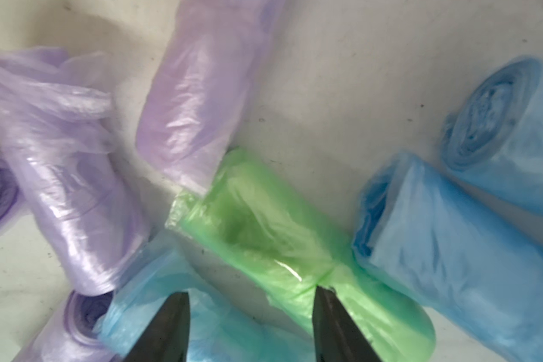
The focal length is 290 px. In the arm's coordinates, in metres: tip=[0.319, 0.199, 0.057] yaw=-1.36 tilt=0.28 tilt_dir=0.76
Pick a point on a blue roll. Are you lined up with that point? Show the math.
Blue roll: pixel (434, 244)
Where the gripper would land: (260, 270)
Error right in the image ≈ 0.057 m
Error up in the image ≈ 0.019 m
Image right, in the arm's axes = (cos(yaw), sin(yaw)) = (cos(-1.36), sin(-1.36)) = (0.209, -0.978)
Image up, in the arm's axes = (-sin(yaw), cos(yaw)) = (0.978, 0.209)
Move = error right × image right + error up × image up = 0.057 × (0.209, -0.978) + 0.019 × (0.978, 0.209) = (0.030, -0.052) m
Target = tip + move = (0.319, 0.199) + (0.030, -0.052) = (0.349, 0.147) m
Distance to move = √(0.030² + (-0.052)²) = 0.060 m
Lined up (within 0.02 m)? 0.060 ≥ 0.02, so no
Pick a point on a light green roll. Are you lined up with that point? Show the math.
Light green roll: pixel (253, 220)
Where the gripper would land: (260, 270)
Error right in the image ≈ -0.003 m
Error up in the image ≈ 0.018 m
Image right, in the arm's axes = (cos(yaw), sin(yaw)) = (cos(-1.36), sin(-1.36)) = (0.209, -0.978)
Image up, in the arm's axes = (-sin(yaw), cos(yaw)) = (0.978, 0.209)
Move = error right × image right + error up × image up = -0.003 × (0.209, -0.978) + 0.018 × (0.978, 0.209) = (0.017, 0.007) m
Target = tip + move = (0.319, 0.199) + (0.017, 0.007) = (0.336, 0.206) m
Distance to move = √(0.017² + 0.007²) = 0.018 m
Lined up (within 0.02 m)? 0.018 < 0.02, so yes
